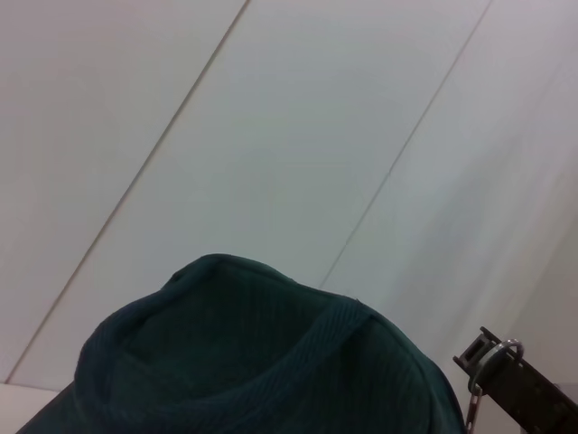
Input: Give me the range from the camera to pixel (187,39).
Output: 0.474 metres.
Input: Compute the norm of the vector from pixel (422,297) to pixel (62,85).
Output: 0.823 metres.
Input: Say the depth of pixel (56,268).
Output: 0.470 metres.
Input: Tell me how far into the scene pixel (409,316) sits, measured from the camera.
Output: 1.059 metres.
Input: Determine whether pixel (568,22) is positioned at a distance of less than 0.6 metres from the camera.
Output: No.
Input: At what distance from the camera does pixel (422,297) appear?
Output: 1.067 metres.
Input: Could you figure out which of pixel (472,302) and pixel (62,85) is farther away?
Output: Pixel (472,302).
